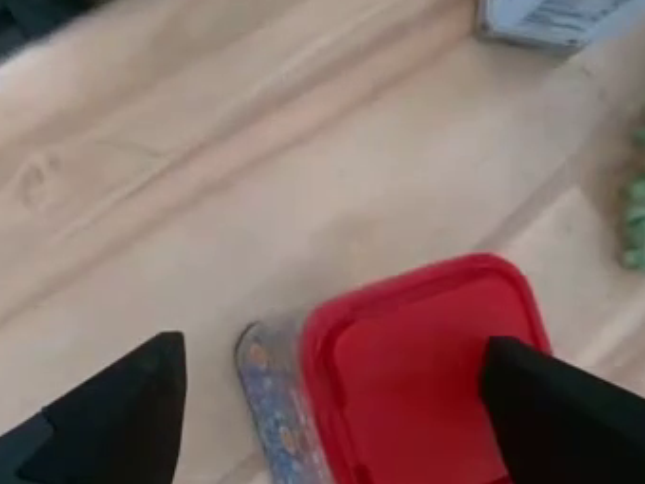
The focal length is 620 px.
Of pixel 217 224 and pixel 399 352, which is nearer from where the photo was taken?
pixel 399 352

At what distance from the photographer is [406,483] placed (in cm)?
10.4

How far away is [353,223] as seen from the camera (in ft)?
0.65

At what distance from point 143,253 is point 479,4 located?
14.1cm

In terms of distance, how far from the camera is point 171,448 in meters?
0.09

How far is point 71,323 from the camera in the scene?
168mm

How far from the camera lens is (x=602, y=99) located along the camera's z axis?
232mm

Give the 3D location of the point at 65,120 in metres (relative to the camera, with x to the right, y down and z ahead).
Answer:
(-0.075, -0.036, 0.176)

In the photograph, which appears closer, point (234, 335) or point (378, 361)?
point (378, 361)

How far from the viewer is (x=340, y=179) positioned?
0.20m

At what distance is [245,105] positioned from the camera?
0.632ft

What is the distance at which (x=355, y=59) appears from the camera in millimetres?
206

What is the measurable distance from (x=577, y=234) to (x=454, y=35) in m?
0.08

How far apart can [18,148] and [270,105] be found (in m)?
0.08

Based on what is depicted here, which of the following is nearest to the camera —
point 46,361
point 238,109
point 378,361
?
point 378,361

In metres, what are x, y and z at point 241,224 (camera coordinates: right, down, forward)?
(-0.025, -0.005, 0.186)

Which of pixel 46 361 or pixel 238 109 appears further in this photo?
pixel 238 109

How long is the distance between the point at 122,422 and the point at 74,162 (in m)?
0.12

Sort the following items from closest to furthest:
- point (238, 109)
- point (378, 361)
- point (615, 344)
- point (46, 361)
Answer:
1. point (378, 361)
2. point (46, 361)
3. point (238, 109)
4. point (615, 344)

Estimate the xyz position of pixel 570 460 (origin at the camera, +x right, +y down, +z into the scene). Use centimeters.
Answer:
(3.3, 2.9, 8.3)

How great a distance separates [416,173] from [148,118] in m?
0.09

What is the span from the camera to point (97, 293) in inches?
6.73

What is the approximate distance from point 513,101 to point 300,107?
7.7 centimetres
